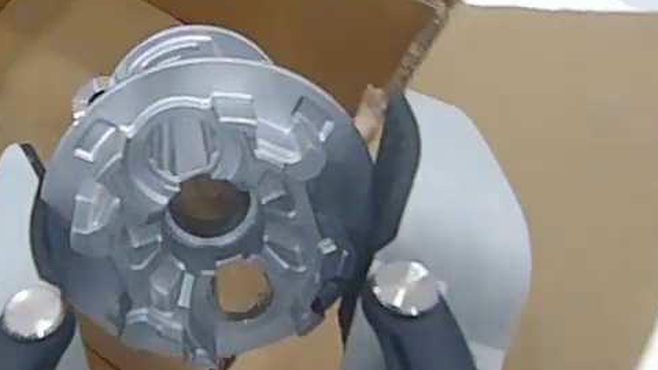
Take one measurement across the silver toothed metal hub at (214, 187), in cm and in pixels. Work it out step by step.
True size ≈ 5.2 cm
Opposite edges: (118, 334), (292, 72)
Apparent size = √((292 − 118)² + (334 − 72)²) = 315 px
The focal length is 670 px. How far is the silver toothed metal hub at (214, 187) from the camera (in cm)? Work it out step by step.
Depth = focal length × true size / apparent size = 670 × 5.2 / 315 = 11.1 cm
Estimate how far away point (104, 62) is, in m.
0.47
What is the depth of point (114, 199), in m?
0.11
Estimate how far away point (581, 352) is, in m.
0.19
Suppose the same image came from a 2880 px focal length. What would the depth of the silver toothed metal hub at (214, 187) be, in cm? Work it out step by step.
Depth = focal length × true size / apparent size = 2880 × 5.2 / 315 = 47.5 cm
